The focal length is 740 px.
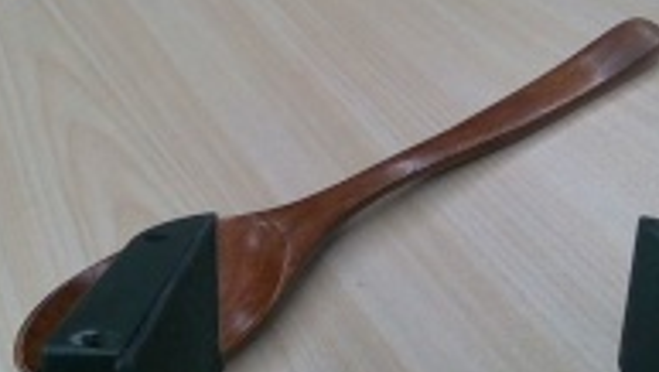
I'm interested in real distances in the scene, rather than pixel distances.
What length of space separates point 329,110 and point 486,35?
5.4 cm

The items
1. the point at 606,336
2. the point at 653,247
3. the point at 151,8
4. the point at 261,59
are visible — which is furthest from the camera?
the point at 151,8

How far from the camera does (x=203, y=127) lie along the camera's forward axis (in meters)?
0.23

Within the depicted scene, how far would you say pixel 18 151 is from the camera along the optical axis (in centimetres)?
23.8

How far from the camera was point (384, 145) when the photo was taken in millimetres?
208

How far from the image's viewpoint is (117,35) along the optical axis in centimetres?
26.5

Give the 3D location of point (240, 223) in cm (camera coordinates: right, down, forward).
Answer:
(-2.2, 0.9, 18.6)

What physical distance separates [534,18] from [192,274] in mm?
170

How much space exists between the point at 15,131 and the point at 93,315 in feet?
0.62

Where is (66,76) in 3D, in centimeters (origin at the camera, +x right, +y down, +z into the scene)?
(-8.9, -3.7, 25.7)

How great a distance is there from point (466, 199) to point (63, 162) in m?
0.12

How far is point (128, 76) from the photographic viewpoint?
0.820 ft

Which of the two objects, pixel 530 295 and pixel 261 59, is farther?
pixel 261 59

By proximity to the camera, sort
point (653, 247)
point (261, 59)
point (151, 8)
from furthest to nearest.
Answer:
point (151, 8), point (261, 59), point (653, 247)

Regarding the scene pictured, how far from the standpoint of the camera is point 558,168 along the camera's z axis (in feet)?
0.63

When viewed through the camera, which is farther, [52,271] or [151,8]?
[151,8]

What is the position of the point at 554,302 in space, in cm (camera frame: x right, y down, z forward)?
(5.2, 2.7, 16.8)

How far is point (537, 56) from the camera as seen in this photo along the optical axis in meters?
0.22

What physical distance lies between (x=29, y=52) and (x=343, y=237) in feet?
0.49

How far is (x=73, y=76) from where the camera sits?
0.840 ft

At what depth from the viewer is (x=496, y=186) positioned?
0.19m

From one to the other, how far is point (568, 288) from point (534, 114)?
0.05m
